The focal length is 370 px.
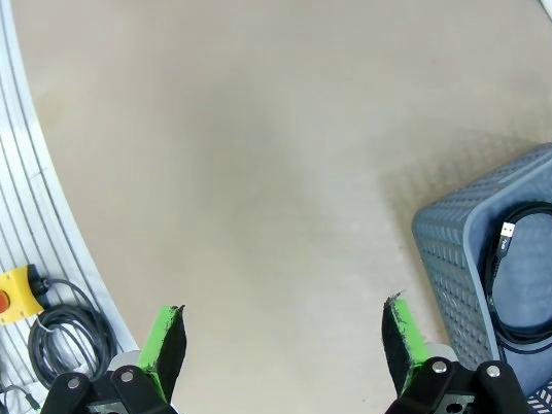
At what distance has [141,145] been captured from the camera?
33.5 cm

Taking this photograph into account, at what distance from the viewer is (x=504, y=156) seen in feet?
1.094

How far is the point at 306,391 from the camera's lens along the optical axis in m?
0.345

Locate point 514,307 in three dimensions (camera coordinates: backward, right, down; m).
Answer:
(-0.337, 0.258, 0.109)

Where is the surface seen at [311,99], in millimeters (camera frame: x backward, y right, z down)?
(-332, 33, -99)

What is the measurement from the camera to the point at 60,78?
33.2 cm

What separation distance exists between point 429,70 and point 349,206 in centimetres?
15.9

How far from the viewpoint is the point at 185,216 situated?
33.7 centimetres

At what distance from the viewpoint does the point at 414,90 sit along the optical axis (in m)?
0.331

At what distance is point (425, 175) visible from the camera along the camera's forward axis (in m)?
0.335

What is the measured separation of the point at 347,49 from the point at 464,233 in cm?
20.9

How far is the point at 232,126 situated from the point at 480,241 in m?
0.267

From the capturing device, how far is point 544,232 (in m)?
0.333

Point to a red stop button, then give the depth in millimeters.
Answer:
[1,301], 413 millimeters

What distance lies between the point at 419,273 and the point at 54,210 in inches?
19.24

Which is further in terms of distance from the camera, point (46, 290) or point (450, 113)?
point (46, 290)

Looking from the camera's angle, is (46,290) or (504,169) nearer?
(504,169)
